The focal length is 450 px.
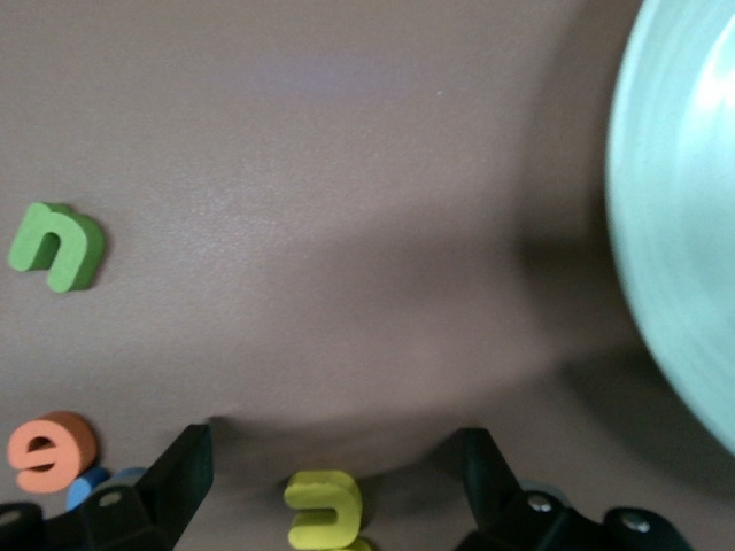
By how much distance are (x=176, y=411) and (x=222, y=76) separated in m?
0.112

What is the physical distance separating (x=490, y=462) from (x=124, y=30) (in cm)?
17.3

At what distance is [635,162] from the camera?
112mm

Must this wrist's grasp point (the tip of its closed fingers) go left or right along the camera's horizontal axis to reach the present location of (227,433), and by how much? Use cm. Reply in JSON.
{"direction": "left", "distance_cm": 3.8}

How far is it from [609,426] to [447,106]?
0.368 ft

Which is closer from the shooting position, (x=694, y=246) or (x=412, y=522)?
(x=694, y=246)

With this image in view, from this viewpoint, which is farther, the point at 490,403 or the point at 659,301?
the point at 490,403

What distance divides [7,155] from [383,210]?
127 mm

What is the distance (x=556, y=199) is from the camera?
5.27 inches

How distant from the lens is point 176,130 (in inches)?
5.60

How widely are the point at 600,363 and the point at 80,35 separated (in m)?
0.195

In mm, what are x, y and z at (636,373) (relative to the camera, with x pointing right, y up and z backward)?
(83, -30, -137)

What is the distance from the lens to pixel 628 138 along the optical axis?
4.21 inches

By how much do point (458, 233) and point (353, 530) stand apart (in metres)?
0.102

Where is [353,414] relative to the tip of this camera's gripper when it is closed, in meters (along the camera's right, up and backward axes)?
(0.005, 0.014, 0.017)

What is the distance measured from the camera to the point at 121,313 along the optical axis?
0.490 ft

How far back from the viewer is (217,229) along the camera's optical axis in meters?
0.144

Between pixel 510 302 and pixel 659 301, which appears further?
pixel 510 302

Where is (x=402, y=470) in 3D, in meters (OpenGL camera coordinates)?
(0.011, -0.064, -0.147)

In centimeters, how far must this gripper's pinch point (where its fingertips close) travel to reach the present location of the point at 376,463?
2.1

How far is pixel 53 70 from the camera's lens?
5.65 inches

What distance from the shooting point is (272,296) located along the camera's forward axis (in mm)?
145

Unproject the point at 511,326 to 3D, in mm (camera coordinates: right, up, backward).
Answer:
(44, -15, -139)

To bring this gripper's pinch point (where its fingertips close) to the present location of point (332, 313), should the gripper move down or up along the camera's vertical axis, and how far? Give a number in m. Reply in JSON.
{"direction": "up", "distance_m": 0.048}

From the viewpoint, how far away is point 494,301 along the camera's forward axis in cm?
13.9
